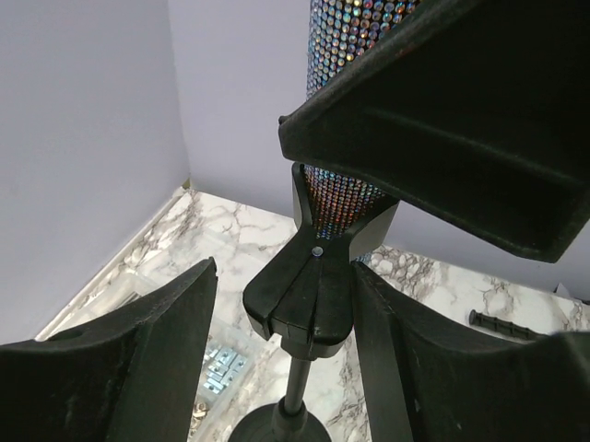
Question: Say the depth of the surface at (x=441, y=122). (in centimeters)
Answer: Roughly 8.2 cm

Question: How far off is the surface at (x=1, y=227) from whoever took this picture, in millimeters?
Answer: Roughly 356 mm

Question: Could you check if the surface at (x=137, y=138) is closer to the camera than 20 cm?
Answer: No

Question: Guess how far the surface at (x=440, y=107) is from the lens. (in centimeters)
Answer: Roughly 8.2 cm

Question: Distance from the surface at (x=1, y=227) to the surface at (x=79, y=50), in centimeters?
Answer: Roughly 20.3 cm

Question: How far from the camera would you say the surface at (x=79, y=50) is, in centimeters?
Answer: Roughly 38.5 cm

